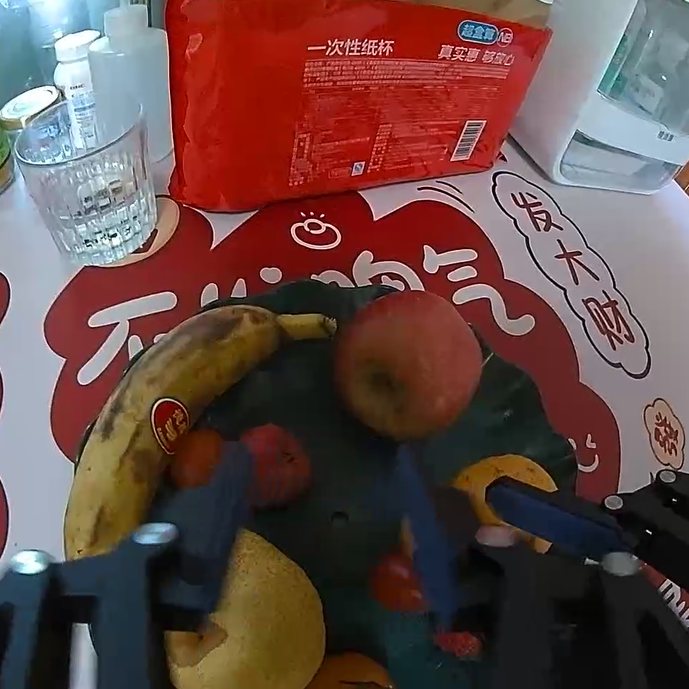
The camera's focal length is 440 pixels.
If the photo were rotated 180 degrees, would the red apple at (406, 357) be to the left or right of the small white appliance at (622, 117)?
Answer: right
If you slide a card upward over the picture from the bottom, which of the small white appliance at (622, 117) or the red apple at (406, 357) disappears sooner?
Answer: the red apple
Sweeping a ruler's edge top-to-bottom across the picture, which object does it meet first, the small white appliance at (622, 117) or the red apple at (406, 357)?
Answer: the small white appliance
If the small white appliance at (622, 117) were slid straight toward the red apple at (406, 357), would it move right or left across the image?
Answer: left
